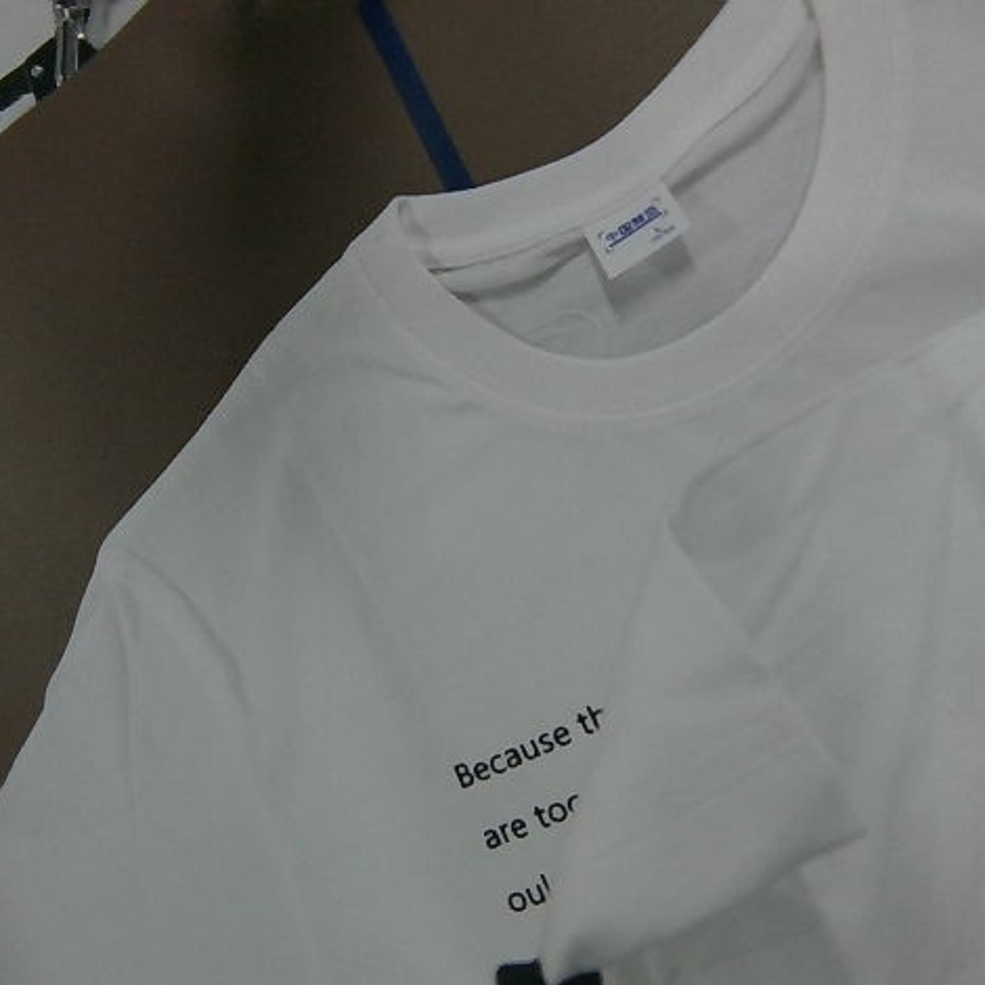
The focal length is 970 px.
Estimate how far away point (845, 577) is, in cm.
30.0
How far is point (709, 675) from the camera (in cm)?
19.0
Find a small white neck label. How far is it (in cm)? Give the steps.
Pixel: (646, 221)
Opposite edges: (596, 254), (678, 204)
Size in pixels = sqrt((678 - 596)^2 + (254 - 204)^2) = 96 px
True size ≈ 3.1 cm
Depth = focal length * true size / size in pixels = 970 * 3.1 / 96 = 31.3 cm
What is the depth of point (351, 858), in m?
0.36
